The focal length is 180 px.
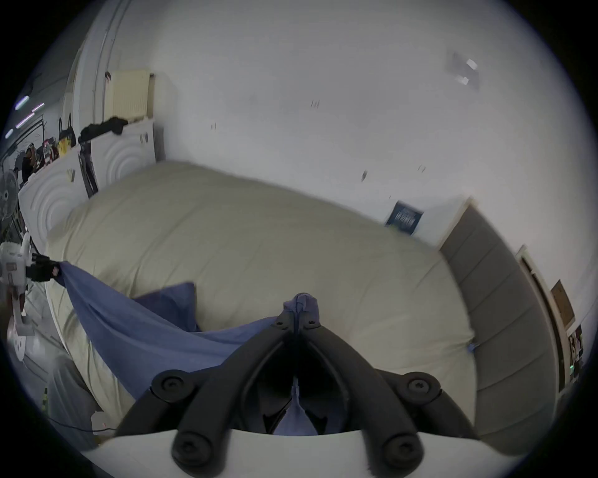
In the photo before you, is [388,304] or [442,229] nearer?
[388,304]

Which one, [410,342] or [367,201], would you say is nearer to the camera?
[410,342]

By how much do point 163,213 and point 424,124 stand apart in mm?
1232

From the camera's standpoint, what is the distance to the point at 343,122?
0.73 metres

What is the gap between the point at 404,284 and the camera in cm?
53.6

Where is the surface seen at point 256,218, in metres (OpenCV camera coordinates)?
(-0.166, -0.080, 0.666)

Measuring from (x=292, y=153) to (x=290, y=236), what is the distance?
0.54 metres

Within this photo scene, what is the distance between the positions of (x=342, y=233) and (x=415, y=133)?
2.063ft

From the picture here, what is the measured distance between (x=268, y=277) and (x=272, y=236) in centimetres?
17.3

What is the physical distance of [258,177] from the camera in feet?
3.44

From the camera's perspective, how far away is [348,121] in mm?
722

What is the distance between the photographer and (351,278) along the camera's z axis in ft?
1.72

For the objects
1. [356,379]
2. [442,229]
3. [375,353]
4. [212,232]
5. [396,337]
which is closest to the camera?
[356,379]

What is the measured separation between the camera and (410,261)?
64.9cm

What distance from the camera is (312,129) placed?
797 millimetres

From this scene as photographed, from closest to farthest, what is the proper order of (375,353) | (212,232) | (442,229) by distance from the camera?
(375,353) < (212,232) < (442,229)

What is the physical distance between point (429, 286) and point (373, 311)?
0.31 m

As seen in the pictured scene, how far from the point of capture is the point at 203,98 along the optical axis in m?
0.81

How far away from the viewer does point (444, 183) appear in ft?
2.31

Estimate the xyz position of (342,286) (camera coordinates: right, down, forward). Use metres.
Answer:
(0.127, 0.139, 0.496)

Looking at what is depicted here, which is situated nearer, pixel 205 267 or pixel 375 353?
pixel 375 353

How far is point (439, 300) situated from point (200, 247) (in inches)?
32.95

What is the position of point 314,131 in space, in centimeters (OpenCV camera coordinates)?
(7.7, -55.3, 80.1)
